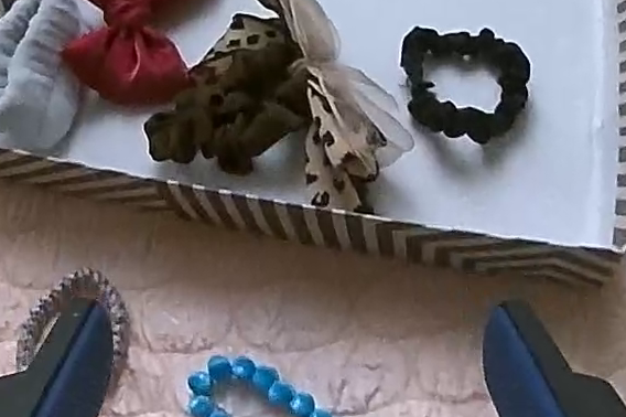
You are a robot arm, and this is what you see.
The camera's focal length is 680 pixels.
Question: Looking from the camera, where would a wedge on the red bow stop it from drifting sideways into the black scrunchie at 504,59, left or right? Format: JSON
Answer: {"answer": "right"}

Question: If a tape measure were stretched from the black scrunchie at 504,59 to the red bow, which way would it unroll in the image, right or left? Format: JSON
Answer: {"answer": "left"}

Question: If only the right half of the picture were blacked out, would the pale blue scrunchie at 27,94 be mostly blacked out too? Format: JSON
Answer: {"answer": "no"}

